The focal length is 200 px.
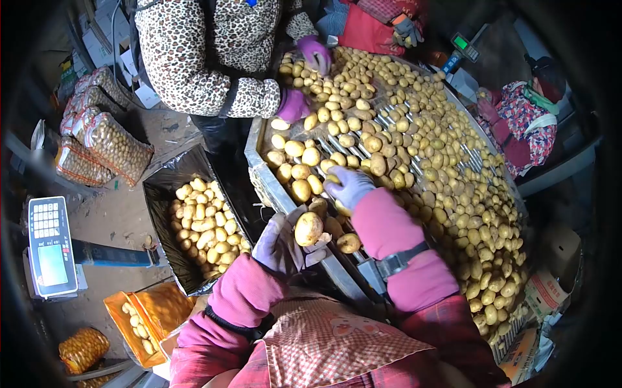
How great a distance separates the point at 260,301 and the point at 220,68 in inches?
18.43

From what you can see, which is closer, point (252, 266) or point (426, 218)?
point (252, 266)

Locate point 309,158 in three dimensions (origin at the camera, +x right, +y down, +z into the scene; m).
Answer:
(0.012, -0.077, 0.472)

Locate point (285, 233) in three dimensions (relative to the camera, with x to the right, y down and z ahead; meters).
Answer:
(-0.033, 0.074, 0.338)

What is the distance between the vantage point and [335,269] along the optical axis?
0.371m

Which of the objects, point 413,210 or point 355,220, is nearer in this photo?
point 355,220

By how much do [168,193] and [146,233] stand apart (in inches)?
25.93

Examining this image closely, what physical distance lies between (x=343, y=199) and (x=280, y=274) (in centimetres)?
18.1

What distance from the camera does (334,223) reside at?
41.8 centimetres

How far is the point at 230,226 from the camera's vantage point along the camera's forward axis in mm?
671

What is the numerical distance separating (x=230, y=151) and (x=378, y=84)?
71.1 cm

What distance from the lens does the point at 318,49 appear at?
1.588 ft

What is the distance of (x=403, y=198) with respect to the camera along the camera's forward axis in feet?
1.575

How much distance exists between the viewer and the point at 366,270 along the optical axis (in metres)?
0.315

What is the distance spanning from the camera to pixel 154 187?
561 millimetres

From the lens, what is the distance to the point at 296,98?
0.442 metres

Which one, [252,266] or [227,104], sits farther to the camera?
[227,104]

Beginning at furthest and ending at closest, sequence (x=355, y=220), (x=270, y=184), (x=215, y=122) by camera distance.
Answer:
1. (x=215, y=122)
2. (x=270, y=184)
3. (x=355, y=220)

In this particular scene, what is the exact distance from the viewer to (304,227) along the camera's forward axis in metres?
0.332

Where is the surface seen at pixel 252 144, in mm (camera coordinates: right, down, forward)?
(-120, -106, 438)

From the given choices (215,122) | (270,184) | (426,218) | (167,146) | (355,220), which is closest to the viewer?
(355,220)

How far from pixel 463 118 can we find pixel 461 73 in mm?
918

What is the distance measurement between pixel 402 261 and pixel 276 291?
20.4 cm
